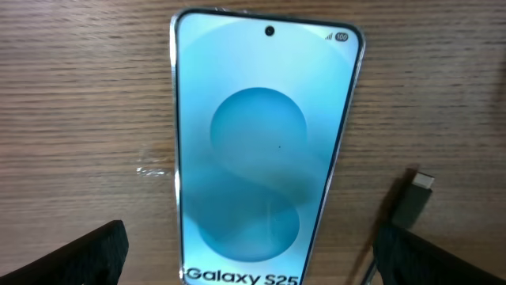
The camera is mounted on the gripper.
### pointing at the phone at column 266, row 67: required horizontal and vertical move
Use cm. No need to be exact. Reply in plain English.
Shift it 1 cm right and 5 cm up.

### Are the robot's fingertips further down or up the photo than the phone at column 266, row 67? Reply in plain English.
The robot's fingertips are further down in the photo.

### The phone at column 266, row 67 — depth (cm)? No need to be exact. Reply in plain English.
Roughly 10 cm from the viewpoint.

